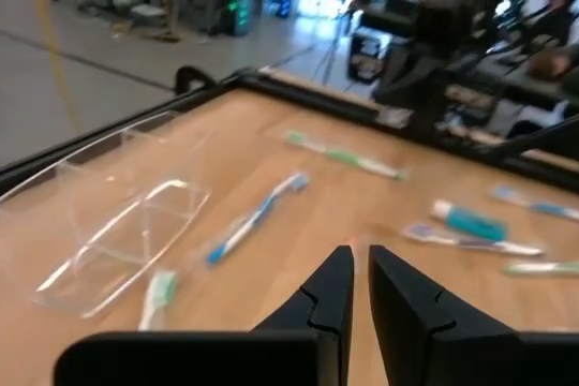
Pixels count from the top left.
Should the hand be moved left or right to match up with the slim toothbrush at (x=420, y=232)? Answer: right
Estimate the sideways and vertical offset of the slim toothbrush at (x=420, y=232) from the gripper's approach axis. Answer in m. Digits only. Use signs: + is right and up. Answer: (0.099, -0.123)
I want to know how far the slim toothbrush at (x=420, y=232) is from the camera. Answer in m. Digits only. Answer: 0.407
